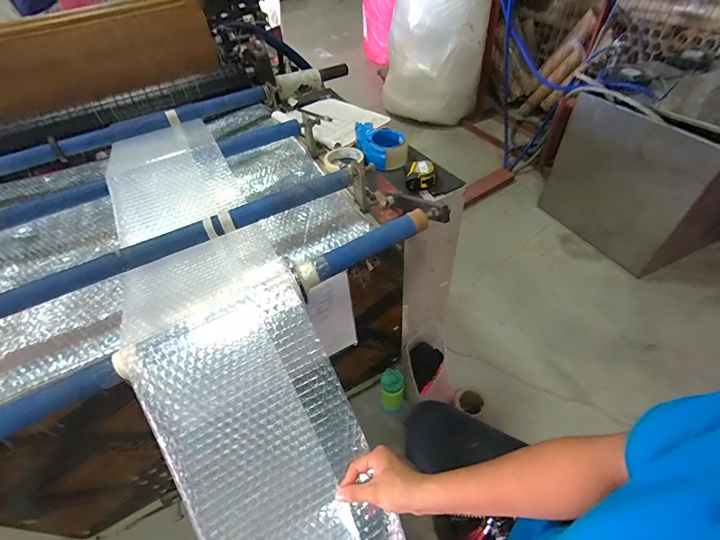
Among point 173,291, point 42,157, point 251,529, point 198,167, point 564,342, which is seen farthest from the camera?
point 564,342

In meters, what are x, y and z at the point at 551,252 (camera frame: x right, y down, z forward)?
(0.831, -0.075, 1.532)

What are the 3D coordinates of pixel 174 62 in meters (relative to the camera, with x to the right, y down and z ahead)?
(-0.551, -0.617, 1.046)

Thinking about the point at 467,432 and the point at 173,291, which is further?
the point at 467,432

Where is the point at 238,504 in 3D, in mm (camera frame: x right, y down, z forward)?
(-152, 293, 440)

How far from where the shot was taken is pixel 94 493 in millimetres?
809

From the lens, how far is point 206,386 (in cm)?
44.5

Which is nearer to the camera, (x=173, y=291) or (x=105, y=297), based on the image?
(x=173, y=291)

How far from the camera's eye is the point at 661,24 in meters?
1.57

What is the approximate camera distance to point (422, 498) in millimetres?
409

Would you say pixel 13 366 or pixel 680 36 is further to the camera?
pixel 680 36

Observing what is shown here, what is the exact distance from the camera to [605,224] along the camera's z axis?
1600 millimetres

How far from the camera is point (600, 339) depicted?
1.28 metres

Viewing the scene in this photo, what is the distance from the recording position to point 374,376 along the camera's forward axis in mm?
1144

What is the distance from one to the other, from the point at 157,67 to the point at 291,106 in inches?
15.77

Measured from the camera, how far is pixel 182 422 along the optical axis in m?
0.44

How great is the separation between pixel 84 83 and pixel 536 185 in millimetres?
2002

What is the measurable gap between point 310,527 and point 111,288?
529 mm

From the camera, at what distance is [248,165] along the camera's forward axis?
2.916 feet

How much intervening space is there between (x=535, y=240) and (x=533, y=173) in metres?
0.55

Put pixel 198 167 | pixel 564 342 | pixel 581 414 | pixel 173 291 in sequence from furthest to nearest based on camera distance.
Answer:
pixel 564 342 → pixel 581 414 → pixel 198 167 → pixel 173 291

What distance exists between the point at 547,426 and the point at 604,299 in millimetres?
610

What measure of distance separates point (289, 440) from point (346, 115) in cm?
87.7
